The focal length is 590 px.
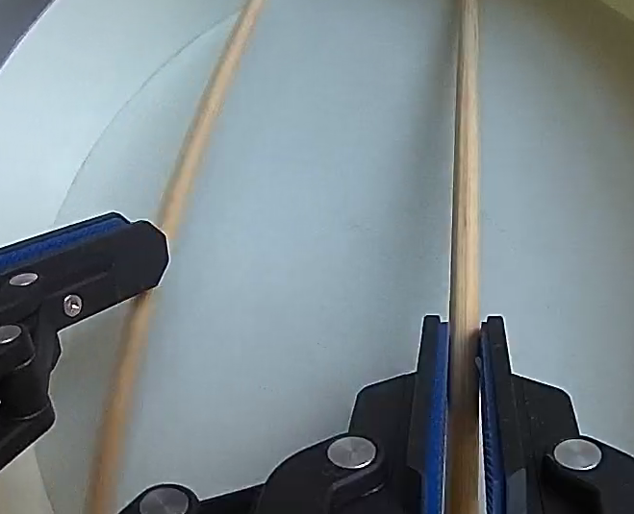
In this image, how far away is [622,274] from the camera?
0.136 m

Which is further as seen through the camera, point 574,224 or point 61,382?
point 61,382

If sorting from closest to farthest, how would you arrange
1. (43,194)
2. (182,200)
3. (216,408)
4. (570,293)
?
(570,293) → (216,408) → (182,200) → (43,194)

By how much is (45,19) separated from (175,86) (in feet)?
0.209

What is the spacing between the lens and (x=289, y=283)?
17.8cm

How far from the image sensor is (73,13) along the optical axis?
8.32 inches

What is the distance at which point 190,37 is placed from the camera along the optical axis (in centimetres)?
24.1

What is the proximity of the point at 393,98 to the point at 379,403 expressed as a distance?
118 mm

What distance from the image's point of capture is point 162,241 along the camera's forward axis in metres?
0.164

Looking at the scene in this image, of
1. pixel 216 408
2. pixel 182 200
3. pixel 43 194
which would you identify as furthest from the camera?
pixel 43 194

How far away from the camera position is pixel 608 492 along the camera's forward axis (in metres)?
0.063

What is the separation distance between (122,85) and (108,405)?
0.443ft

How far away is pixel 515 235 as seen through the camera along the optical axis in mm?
152

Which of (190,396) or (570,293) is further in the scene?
(190,396)

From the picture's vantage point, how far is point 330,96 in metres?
0.196

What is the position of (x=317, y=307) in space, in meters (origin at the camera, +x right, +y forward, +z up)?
(0.000, 0.171, -0.015)

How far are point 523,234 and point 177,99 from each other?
15.1 cm

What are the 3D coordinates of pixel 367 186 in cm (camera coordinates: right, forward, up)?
(1.5, 17.7, 2.1)

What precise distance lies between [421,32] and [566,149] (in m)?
0.068

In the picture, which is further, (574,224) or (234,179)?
(234,179)

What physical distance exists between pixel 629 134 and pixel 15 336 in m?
0.158

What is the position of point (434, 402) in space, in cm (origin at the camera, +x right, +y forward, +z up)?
(1.8, 9.1, -2.3)

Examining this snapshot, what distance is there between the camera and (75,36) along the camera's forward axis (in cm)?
21.7
